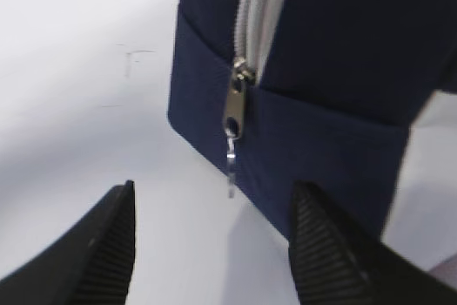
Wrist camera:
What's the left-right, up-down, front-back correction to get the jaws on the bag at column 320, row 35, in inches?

right 1.2 / up 1.8 / forward 0.7

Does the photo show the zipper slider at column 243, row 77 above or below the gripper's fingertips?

above

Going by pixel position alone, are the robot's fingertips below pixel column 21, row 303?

no

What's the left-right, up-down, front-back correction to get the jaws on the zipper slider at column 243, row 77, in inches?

right 0.5 / up 1.1 / forward 1.5

